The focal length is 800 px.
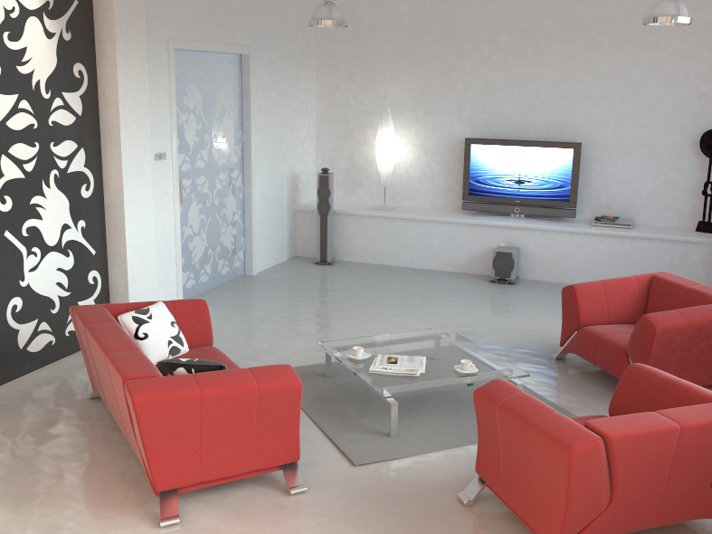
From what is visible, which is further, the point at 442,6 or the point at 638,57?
the point at 442,6

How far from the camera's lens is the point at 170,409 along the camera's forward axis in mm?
4010

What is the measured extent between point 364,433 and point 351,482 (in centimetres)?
63

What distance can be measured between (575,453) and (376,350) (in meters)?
2.58

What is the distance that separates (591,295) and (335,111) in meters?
5.15

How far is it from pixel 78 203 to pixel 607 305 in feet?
14.1

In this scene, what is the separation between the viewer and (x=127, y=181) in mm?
6687

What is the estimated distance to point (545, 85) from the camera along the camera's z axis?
9386mm

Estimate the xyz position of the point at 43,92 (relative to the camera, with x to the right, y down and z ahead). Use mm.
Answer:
(-2317, -1293, 5994)

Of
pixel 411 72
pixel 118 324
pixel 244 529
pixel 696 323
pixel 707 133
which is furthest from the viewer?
pixel 411 72

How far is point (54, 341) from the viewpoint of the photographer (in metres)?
6.35

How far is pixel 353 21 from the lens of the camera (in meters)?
10.1

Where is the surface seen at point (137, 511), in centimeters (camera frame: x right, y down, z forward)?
(-114, 128, 419)

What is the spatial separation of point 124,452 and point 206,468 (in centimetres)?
89

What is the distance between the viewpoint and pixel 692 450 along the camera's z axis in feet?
12.0

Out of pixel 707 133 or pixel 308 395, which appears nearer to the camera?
pixel 308 395

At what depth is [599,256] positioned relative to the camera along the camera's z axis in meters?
8.97

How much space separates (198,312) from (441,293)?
3612 mm

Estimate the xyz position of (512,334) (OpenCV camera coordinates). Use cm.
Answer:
(142, 61, 726)

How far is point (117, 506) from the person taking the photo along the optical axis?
13.9 ft

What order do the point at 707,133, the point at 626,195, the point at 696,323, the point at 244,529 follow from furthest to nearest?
the point at 626,195 → the point at 707,133 → the point at 696,323 → the point at 244,529

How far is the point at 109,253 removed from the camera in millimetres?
6839

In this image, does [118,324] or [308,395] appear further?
[308,395]
